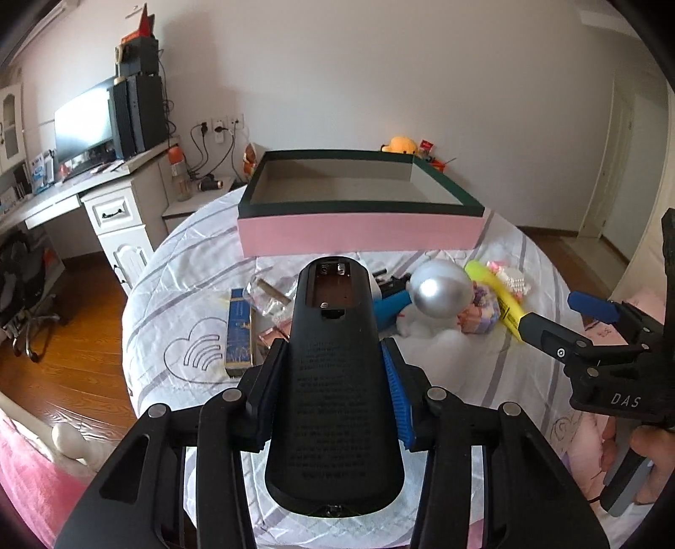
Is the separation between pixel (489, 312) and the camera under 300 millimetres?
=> yep
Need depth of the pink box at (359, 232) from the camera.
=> roughly 269 millimetres
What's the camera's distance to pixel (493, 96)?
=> roughly 1121 millimetres
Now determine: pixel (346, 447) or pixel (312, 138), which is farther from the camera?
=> pixel (312, 138)
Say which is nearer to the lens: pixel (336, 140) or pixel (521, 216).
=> pixel (336, 140)
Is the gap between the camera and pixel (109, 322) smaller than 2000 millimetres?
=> yep
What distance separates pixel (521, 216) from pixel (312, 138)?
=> roughly 1846 millimetres
